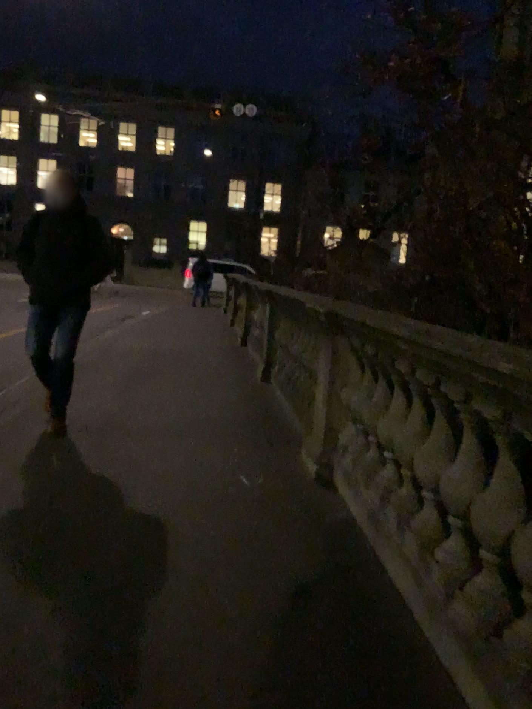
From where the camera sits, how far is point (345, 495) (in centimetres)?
327

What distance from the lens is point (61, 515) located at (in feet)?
9.86

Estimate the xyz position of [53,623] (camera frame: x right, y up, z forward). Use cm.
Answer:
(-75, -94, 214)

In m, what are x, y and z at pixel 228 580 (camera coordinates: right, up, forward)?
(-0.15, -0.92, 2.48)

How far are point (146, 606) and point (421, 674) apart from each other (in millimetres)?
995

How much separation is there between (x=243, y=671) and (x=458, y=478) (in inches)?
38.4

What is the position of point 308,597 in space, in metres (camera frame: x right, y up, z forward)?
(0.17, -0.95, 2.38)

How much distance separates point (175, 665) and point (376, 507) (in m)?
1.35

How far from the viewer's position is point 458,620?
197cm

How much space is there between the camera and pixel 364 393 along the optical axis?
345 cm

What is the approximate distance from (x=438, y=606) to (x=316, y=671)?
0.51 meters

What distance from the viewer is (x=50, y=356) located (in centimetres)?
436

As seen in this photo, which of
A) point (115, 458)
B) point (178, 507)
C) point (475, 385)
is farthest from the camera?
point (115, 458)

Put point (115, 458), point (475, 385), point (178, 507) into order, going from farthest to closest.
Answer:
point (115, 458) > point (178, 507) > point (475, 385)

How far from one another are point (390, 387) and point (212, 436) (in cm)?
177

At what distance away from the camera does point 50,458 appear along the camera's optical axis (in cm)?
380

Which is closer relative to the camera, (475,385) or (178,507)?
(475,385)

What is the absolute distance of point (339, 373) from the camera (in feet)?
12.7

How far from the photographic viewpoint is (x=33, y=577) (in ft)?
7.93

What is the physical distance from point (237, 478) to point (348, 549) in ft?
3.33

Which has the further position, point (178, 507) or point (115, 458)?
point (115, 458)

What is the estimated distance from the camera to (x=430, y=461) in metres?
2.48
